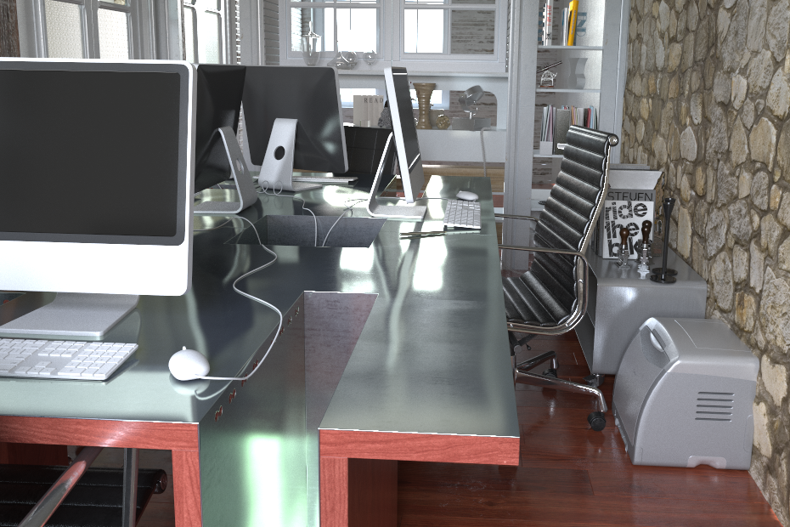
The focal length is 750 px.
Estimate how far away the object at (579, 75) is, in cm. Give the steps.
Edge pixels: (578, 57), (577, 89)
Physical size ≈ 19.1 cm
Size in pixels = √((578 - 577)² + (89 - 57)²) = 32 px
Distance from the camera = focal length · physical size / size in pixels = 750 · 19.1 / 32 = 447.7 cm
